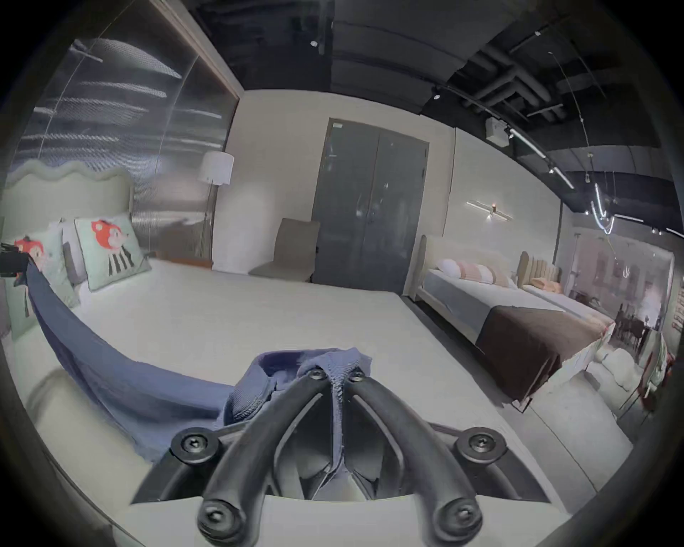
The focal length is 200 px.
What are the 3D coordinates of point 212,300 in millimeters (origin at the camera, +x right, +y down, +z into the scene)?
(-508, 100, 689)

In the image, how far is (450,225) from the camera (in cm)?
266.2

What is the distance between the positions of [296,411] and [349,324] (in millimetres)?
666

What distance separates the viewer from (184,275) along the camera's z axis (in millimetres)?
857

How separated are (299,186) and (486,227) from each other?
2932 mm

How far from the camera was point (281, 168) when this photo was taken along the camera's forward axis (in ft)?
7.551

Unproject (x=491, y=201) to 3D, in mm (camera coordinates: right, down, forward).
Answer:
(2469, -1212, 2614)

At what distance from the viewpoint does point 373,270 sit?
2783mm

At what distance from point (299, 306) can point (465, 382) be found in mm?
649

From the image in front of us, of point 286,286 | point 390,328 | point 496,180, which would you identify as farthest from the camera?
point 496,180

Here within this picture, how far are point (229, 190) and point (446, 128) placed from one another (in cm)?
330.4

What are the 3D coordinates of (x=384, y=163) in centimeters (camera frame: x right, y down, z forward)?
(57.3, -148.9, 240.9)

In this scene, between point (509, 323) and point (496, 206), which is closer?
point (509, 323)

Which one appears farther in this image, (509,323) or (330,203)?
(330,203)

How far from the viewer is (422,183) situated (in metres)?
2.521

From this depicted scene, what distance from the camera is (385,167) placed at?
2.425 m

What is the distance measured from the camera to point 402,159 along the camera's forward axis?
2.410 meters

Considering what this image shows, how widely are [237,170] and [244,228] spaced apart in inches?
31.95

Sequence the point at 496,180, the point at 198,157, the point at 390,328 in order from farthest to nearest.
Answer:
1. the point at 496,180
2. the point at 198,157
3. the point at 390,328

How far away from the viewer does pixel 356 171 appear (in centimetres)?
241.3

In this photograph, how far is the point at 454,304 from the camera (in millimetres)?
1815

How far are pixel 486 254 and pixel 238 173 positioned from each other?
3.760 metres
